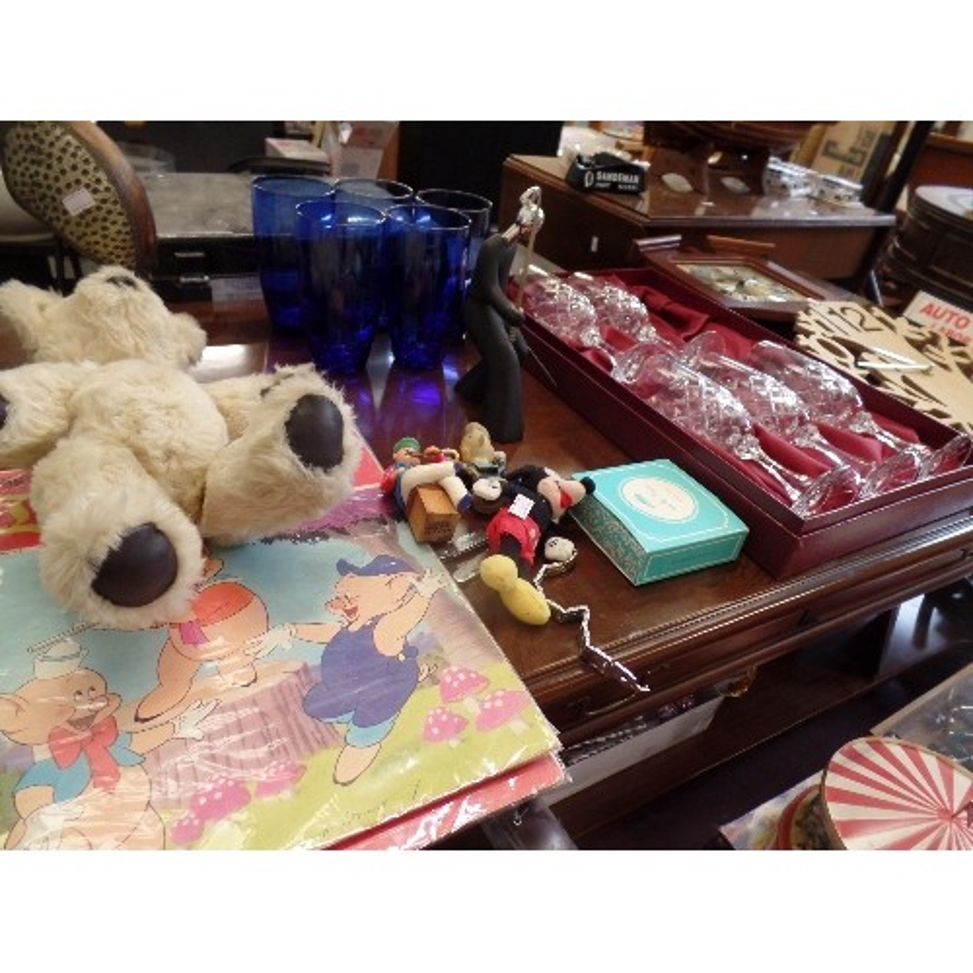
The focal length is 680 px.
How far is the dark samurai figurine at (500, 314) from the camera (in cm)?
74.7
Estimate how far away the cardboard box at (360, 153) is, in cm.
187.4
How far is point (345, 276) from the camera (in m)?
0.783
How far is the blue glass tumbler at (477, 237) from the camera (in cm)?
86.0
